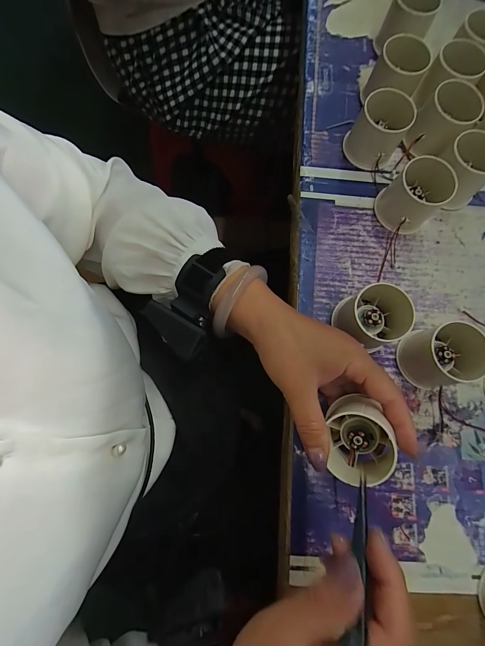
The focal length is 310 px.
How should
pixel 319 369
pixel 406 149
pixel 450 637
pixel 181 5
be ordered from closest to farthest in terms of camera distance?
pixel 319 369
pixel 450 637
pixel 406 149
pixel 181 5

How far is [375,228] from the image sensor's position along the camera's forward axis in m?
0.323

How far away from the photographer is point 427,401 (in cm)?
28.6

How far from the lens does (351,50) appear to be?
37.6 cm

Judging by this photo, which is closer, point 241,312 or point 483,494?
point 241,312

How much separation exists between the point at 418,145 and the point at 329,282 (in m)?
0.182

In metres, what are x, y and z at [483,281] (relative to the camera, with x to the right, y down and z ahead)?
(0.246, -0.042, 0.314)

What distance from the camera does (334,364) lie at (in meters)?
0.220

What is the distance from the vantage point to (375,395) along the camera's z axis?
220mm

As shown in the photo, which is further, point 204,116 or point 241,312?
point 204,116

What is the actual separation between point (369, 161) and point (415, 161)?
0.055m

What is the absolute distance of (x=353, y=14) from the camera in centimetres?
38.6

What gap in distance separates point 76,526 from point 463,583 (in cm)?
30.5

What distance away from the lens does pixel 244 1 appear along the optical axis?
489mm

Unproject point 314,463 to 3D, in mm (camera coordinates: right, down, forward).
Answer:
(50, 97, 212)

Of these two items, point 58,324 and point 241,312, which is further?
point 241,312

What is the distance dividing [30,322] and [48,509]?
0.106 meters

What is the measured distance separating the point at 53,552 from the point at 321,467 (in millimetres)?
166

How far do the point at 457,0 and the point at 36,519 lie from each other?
2.295 feet

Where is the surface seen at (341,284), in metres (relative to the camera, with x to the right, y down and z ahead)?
(0.100, -0.039, 0.310)

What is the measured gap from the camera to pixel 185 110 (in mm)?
533

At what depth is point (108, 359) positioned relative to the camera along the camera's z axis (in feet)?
0.693

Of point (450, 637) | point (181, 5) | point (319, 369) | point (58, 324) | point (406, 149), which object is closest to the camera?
point (58, 324)
